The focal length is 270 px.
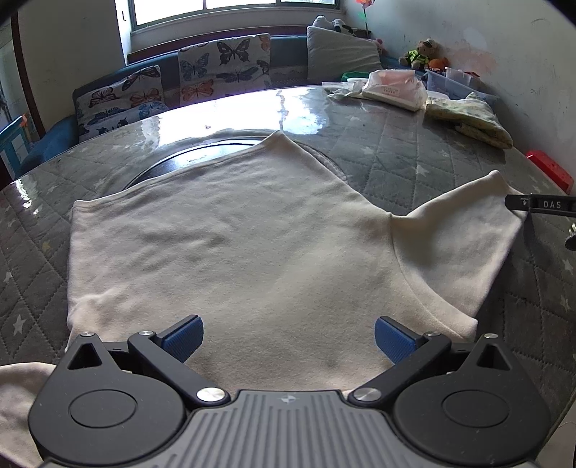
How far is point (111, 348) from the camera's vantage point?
0.079 meters

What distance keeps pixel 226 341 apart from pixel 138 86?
1.769 metres

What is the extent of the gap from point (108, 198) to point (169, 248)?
13.4 cm

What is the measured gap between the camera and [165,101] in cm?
139.2

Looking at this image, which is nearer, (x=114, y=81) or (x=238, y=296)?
(x=238, y=296)

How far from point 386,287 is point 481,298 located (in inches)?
3.23

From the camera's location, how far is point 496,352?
6.9 cm

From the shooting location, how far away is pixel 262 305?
176 mm

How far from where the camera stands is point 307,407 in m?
0.057

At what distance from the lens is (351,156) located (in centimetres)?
30.6

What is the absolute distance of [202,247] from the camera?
0.213 meters

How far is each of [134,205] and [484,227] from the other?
0.369 metres

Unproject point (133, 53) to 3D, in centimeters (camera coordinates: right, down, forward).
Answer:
(-117.6, -149.4, 131.4)

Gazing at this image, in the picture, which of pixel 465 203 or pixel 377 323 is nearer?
pixel 377 323

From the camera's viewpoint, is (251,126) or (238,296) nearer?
(238,296)

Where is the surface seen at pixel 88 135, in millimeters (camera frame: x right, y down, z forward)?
(-1202, -701, 1142)

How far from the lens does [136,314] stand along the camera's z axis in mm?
168

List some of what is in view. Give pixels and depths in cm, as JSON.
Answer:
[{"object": "quilted grey table", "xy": [414, 158], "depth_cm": 30.9}, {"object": "dark round inset", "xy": [187, 158], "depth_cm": 31.6}, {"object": "cream short-sleeved shirt", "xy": [252, 245], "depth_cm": 21.4}]
